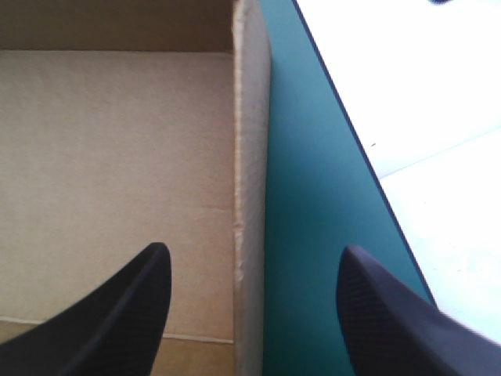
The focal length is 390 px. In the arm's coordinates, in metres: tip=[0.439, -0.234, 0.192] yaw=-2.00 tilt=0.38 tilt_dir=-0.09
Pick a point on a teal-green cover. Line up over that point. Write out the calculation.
Teal-green cover: pixel (313, 197)
Spot straight below the gripper: (275, 222)
Gap right in the image ≈ 0.022 m
Gap up in the image ≈ 0.017 m
Image right, in the arm's axes = (cos(yaw), sin(yaw)) = (cos(-2.00), sin(-2.00)) = (-0.416, -0.909)
Image up, in the arm's axes = (-sin(yaw), cos(yaw)) = (0.909, -0.416)
Move = gap right * image right + gap up * image up = 0.022 * (-0.416, -0.909) + 0.017 * (0.909, -0.416) = (0.006, -0.027) m
New position = tip + move = (0.439, -0.234) + (0.006, -0.027) = (0.445, -0.261) m
Distance to move = sqrt(0.006^2 + (-0.027)^2) = 0.028 m
Lined up already (within 0.02 m)? 0.028 >= 0.02, so no
